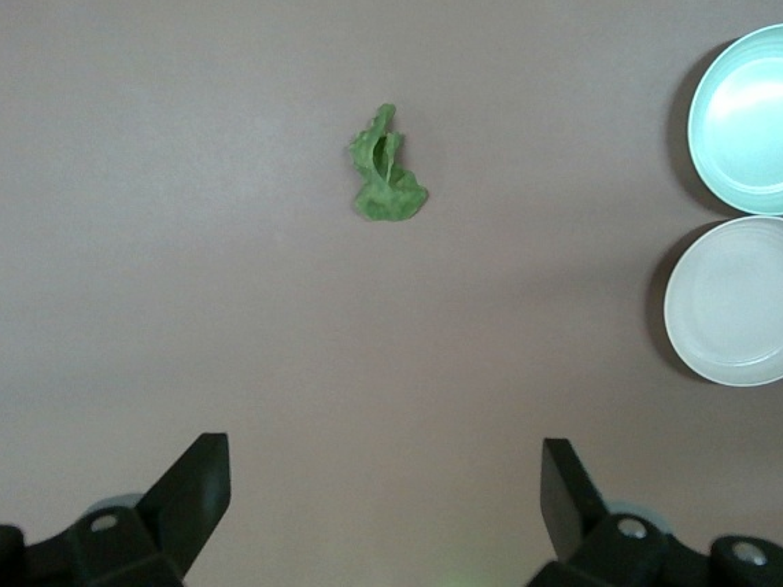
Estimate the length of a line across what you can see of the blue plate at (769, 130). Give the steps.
Physical size: about 19.6 cm
Edge pixels: (771, 26), (771, 214)
Apparent size = 214 - 26 = 188 px
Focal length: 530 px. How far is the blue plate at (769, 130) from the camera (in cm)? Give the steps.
Distance = focal length * physical size / apparent size = 530 * 19.6 / 188 = 55.3 cm
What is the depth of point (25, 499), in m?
0.66
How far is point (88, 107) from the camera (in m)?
0.58
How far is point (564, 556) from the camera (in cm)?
12.5
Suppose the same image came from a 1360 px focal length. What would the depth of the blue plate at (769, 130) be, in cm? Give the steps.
Distance = focal length * physical size / apparent size = 1360 * 19.6 / 188 = 141.8 cm
